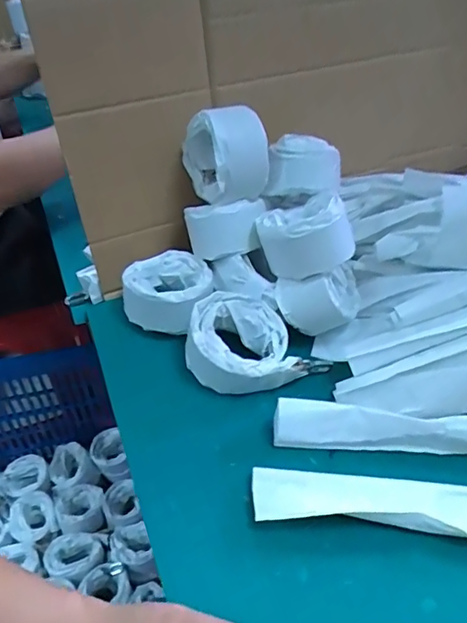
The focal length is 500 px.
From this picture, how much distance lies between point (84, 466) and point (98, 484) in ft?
0.174

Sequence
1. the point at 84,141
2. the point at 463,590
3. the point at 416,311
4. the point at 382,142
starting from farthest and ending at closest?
the point at 382,142
the point at 84,141
the point at 416,311
the point at 463,590

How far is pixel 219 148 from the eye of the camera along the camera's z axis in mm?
461

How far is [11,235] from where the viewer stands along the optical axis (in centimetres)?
80.5

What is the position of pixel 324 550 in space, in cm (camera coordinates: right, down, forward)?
(7.0, 18.2, 37.7)

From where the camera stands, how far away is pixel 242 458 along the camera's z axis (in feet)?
1.427

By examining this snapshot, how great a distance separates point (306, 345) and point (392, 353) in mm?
96

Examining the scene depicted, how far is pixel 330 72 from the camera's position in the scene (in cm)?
59.5

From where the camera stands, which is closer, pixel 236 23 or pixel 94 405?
pixel 236 23

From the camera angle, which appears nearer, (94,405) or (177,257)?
(177,257)

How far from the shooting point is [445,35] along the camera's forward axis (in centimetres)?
60.8

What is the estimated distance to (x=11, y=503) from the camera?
1044 millimetres

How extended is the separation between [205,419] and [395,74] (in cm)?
49.2

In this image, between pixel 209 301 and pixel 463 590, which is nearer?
pixel 463 590

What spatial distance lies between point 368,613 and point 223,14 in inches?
20.93

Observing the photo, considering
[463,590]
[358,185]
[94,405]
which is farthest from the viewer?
[94,405]

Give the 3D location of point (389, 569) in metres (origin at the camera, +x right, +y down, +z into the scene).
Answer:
(0.116, 0.192, 0.369)

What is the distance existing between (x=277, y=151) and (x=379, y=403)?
10.61 inches

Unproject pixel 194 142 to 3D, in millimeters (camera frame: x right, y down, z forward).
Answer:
(-40, -174, 513)

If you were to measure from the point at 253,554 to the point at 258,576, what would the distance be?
0.053 feet

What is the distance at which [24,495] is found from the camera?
3.430 feet

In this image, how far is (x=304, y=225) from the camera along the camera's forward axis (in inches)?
17.74

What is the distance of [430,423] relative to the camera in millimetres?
425
